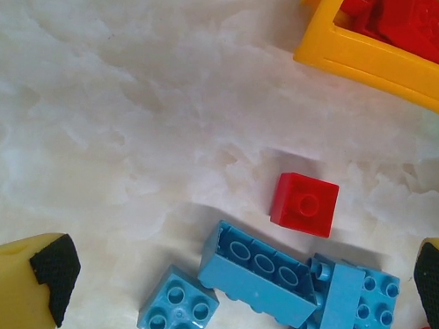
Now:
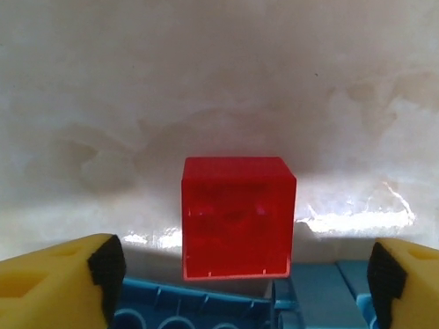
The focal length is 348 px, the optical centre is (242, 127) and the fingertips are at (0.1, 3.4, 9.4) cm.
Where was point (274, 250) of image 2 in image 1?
[323, 224]
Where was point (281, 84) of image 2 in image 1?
[328, 152]
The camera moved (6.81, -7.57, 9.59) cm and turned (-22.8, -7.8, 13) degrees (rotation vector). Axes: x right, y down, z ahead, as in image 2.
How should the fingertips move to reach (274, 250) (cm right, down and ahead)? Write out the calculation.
In image 1: (323, 224)
Lens distortion: small
Corrected for the turn = (323, 224) rotated by (22.8, 7.8, -13) degrees = (378, 58)
Disparity in y = 58 − 250 = -192 px
Pixels from centre = 58 − 127 = -69 px
Depth = (focal length × move down − pixels from centre × move ahead) ÷ disparity = (348 × (-7.57) − (-69) × 9.59) ÷ (-192) = (-2634.36 − (-661.71)) ÷ (-192) = -1972.65 ÷ (-192) = 10.3 cm
Right of the camera = (x − centre x) × depth ÷ focal length = (274 − 242) × 10.3 ÷ 348 = 0.9 cm
Down from the camera = (y − centre y) × depth ÷ focal length = (250 − 127) × 10.3 ÷ 348 = 3.6 cm
From the fingertips = (right, down, depth) − fingertips = (0.9, 3.6, 10.3) − (0.1, 3.4, 9.4) = (0.8, 0.2, 0.9) cm
Between the fingers? maybe
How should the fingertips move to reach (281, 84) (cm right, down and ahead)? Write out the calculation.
In image 1: (328, 152)
Lens distortion: small
Corrected for the turn = (328, 152) rotated by (22.8, 7.8, -13) degrees = (375, -21)
Disparity in y = -21 − 84 = -105 px
Pixels from centre = -21 − 127 = -148 px
Depth = (focal length × move down − pixels from centre × move ahead) ÷ disparity = (348 × (-7.57) − (-148) × 9.59) ÷ (-105) = (-2634.36 − (-1419.32)) ÷ (-105) = -1215.04 ÷ (-105) = 11.6 cm
Right of the camera = (x − centre x) × depth ÷ focal length = (281 − 242) × 11.6 ÷ 348 = 1.3 cm
Down from the camera = (y − centre y) × depth ÷ focal length = (84 − 127) × 11.6 ÷ 348 = -1.4 cm
From the fingertips = (right, down, depth) − fingertips = (1.3, -1.4, 11.6) − (0.1, 3.4, 9.4) = (1.2, -4.8, 2.2) cm
Between the fingers? no
